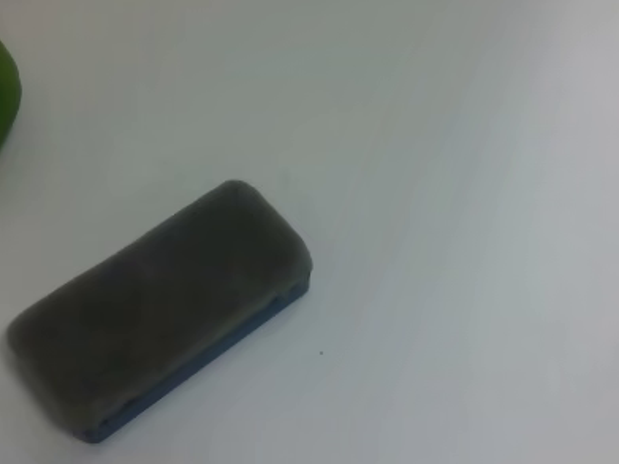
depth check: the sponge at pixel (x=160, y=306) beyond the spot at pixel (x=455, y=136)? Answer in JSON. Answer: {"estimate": false}
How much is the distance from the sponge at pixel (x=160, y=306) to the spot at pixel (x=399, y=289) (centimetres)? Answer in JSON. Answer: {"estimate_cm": 8.5}
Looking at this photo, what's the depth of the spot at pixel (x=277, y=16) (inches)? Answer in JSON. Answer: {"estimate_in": 15.6}
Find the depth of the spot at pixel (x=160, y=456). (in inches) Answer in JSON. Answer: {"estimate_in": 12.3}
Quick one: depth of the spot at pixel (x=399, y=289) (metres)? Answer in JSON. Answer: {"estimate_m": 0.342}
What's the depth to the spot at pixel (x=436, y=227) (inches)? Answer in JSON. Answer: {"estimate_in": 14.0}
